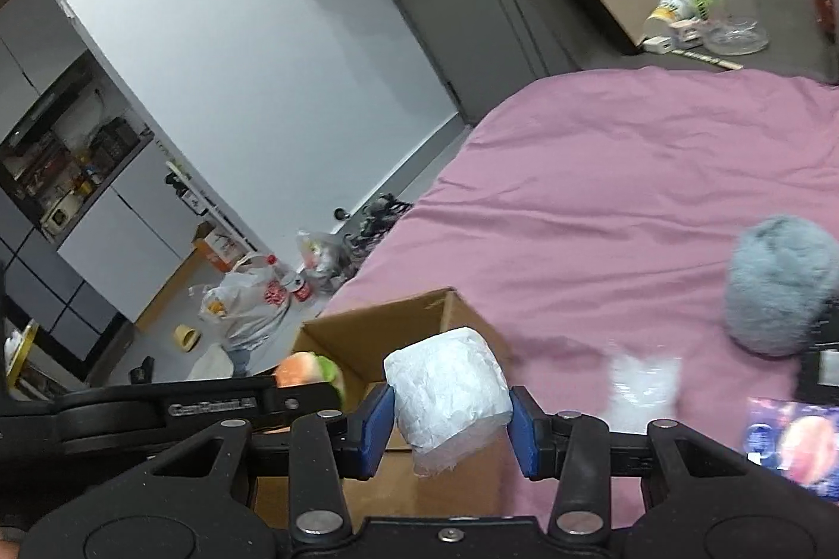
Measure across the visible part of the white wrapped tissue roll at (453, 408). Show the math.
True size ≈ 4.0 cm
Endpoints: (426, 338), (471, 454)
Apparent size = √((471 - 426)² + (454 - 338)²) = 124 px
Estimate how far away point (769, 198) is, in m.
0.310
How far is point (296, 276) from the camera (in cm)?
138.1
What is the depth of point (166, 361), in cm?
174.3
